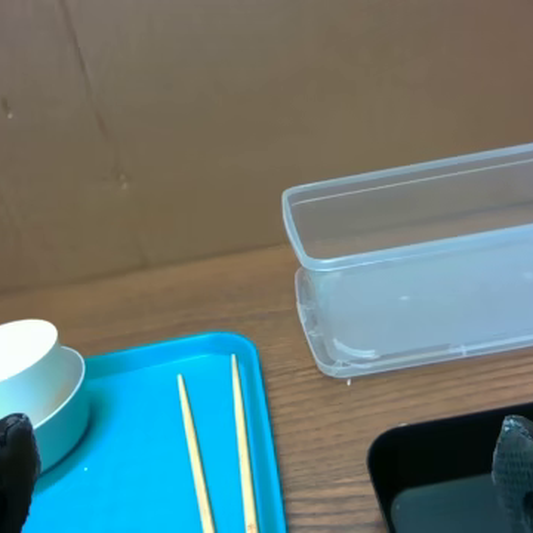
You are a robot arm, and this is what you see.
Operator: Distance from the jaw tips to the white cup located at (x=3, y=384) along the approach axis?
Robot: about 17.2 centimetres
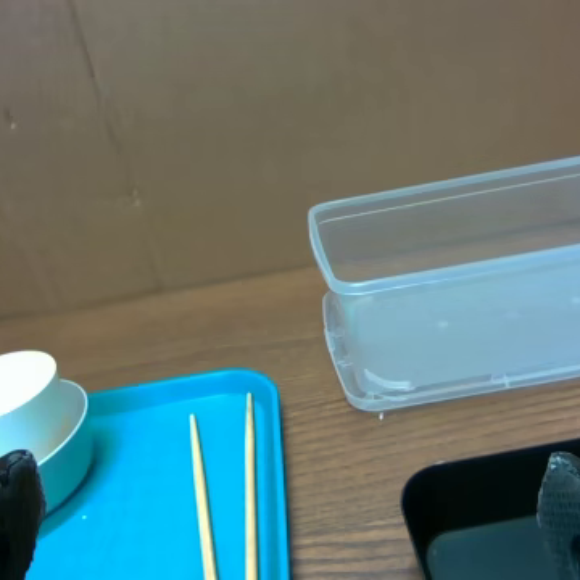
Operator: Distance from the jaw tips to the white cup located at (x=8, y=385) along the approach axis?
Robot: about 21.7 centimetres
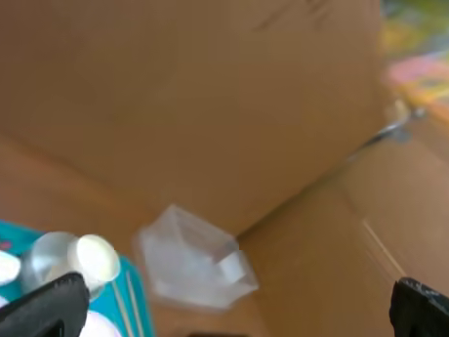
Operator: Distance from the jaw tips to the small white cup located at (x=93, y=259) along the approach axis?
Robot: about 28.4 centimetres
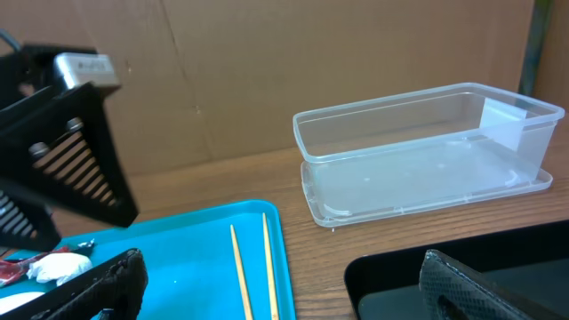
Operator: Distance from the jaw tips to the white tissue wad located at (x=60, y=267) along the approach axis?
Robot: about 18.9 centimetres
